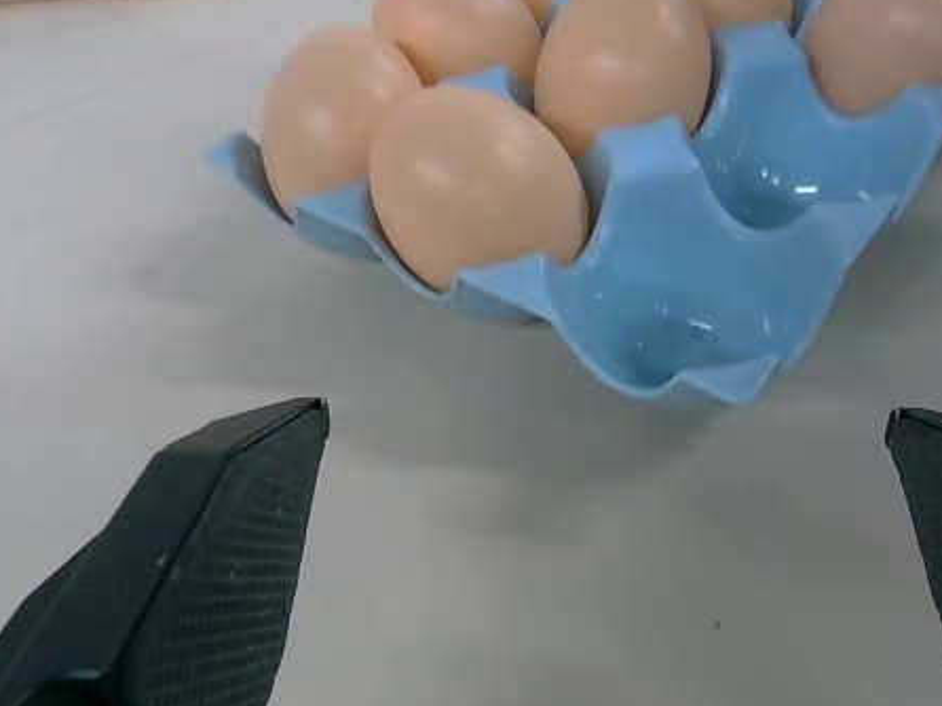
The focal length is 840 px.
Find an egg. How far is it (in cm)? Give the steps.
Pixel: (474, 184)
Edges: (375, 203), (569, 160)
Apparent size = √((569 - 375)² + (203 - 160)²) = 199 px
True size ≈ 3.8 cm
Depth = focal length · true size / apparent size = 840 · 3.8 / 199 = 16.0 cm
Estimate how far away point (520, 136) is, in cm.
15.7
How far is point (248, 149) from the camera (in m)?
0.194
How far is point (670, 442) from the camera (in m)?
0.165
